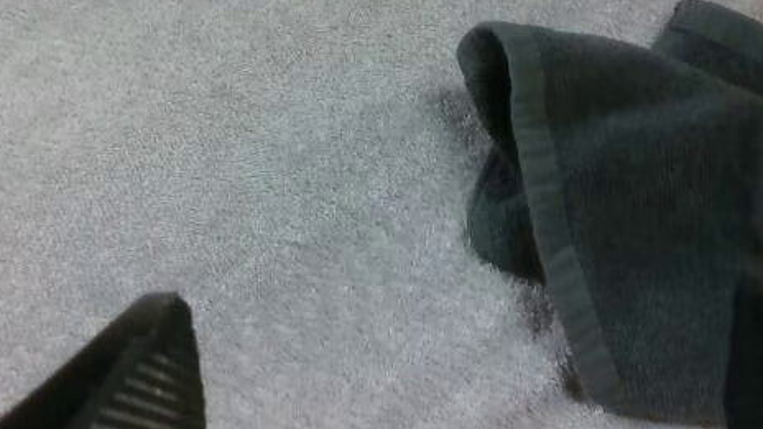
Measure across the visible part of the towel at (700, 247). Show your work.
Real span: about 18.3 cm
Edge pixels: (685, 2), (712, 424)
Span in pixels = sqrt((712 - 685)^2 + (424 - 2)^2) = 423 px
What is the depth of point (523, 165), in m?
0.388
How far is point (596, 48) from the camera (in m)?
0.399
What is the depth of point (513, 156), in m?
0.413
